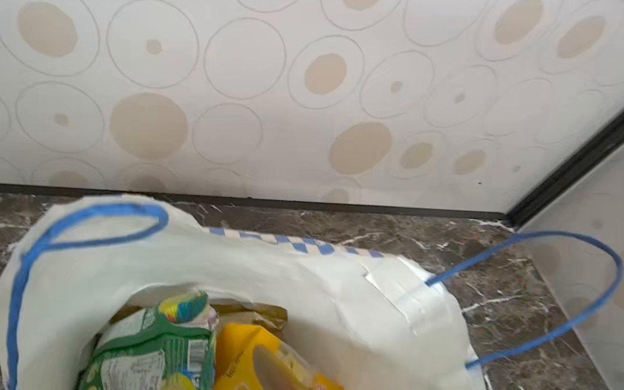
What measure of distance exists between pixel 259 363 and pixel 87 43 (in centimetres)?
38.1

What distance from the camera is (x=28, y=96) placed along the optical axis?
1.466ft

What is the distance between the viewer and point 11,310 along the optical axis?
17.4cm

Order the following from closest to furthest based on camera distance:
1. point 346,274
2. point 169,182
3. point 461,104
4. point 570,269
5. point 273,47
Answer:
point 346,274, point 273,47, point 169,182, point 461,104, point 570,269

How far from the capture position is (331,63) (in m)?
0.543

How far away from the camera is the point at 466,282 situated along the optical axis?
0.707 m

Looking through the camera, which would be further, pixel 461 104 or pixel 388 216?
pixel 388 216

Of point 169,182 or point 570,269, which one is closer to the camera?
point 169,182

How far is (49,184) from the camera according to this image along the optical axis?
1.767ft

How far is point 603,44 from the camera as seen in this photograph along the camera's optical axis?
639 mm

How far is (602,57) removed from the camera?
0.656 meters

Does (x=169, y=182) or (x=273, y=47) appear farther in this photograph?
(x=169, y=182)

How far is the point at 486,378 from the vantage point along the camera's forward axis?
0.593m

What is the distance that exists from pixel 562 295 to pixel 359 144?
51.5 cm

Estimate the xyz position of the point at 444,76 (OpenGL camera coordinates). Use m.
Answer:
(0.182, 0.153, -0.609)

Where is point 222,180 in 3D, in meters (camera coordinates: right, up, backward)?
(-0.152, 0.020, -0.635)

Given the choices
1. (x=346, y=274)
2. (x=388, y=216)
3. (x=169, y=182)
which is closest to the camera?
(x=346, y=274)

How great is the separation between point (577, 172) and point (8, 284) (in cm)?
90.5

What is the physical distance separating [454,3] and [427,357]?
15.73 inches

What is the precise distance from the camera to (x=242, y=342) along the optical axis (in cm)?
37.0

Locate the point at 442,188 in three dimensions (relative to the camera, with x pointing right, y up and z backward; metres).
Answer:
(0.243, 0.007, -0.802)

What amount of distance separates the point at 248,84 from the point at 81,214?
1.133 feet

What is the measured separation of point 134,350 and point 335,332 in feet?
0.669
